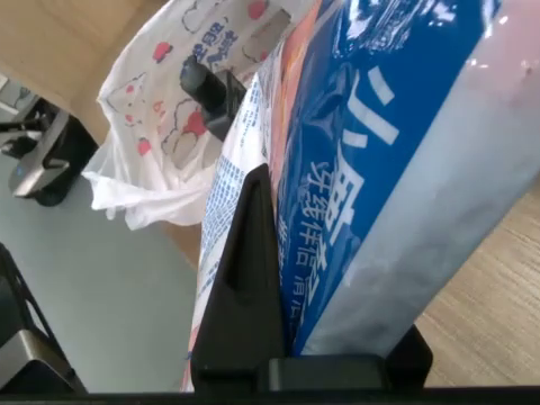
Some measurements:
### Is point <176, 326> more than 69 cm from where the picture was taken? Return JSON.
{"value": true}

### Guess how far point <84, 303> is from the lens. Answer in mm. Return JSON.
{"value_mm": 1490}

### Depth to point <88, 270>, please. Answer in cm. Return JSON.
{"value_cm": 155.3}

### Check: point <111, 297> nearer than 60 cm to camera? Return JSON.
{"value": false}

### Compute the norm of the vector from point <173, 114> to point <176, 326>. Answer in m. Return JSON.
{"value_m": 0.987}

